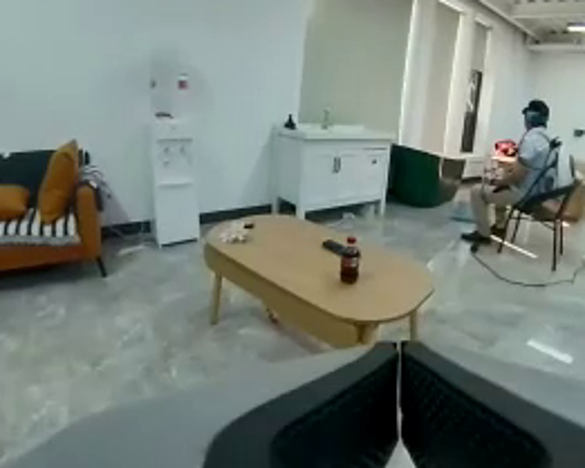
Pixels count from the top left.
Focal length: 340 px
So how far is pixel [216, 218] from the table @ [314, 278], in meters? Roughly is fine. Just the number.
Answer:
1.9
